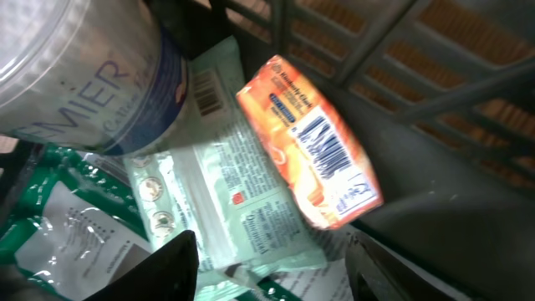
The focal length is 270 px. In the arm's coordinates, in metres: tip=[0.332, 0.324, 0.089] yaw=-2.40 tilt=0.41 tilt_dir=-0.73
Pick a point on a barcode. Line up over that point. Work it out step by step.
Barcode: at (205, 93)
Going straight down, the gripper lands at: (271, 213)
Offset right in the picture ≈ -0.037 m
Offset up in the picture ≈ 0.062 m
Picture right, in the arm's axes = (cos(yaw), sin(yaw)) = (cos(-2.40), sin(-2.40)) = (-0.737, -0.675)
Picture up, in the arm's axes = (-sin(yaw), cos(yaw)) = (0.675, -0.737)
Move = offset right · picture right + offset up · picture up = -0.037 · (-0.737, -0.675) + 0.062 · (0.675, -0.737) = (0.069, -0.021) m
New position = tip + move = (0.332, 0.324) + (0.069, -0.021) = (0.401, 0.303) m
Distance to move = √(0.069² + (-0.021)²) = 0.072 m
Lined up before moving (within 0.02 m)? 0.072 ≥ 0.02, so no
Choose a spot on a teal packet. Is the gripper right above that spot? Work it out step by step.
Teal packet: at (73, 241)
Going straight down, the gripper lands at: (271, 213)
Offset right in the picture ≈ -0.119 m
Offset up in the picture ≈ -0.024 m
Picture right, in the arm's axes = (cos(yaw), sin(yaw)) = (cos(-2.40), sin(-2.40)) = (-0.737, -0.675)
Picture up, in the arm's axes = (-sin(yaw), cos(yaw)) = (0.675, -0.737)
Move = offset right · picture right + offset up · picture up = -0.119 · (-0.737, -0.675) + (-0.024) · (0.675, -0.737) = (0.072, 0.098) m
New position = tip + move = (0.332, 0.324) + (0.072, 0.098) = (0.404, 0.422) m
Distance to move = √(0.072² + 0.098²) = 0.122 m
Lined up (within 0.02 m)? 0.122 ≥ 0.02, so no
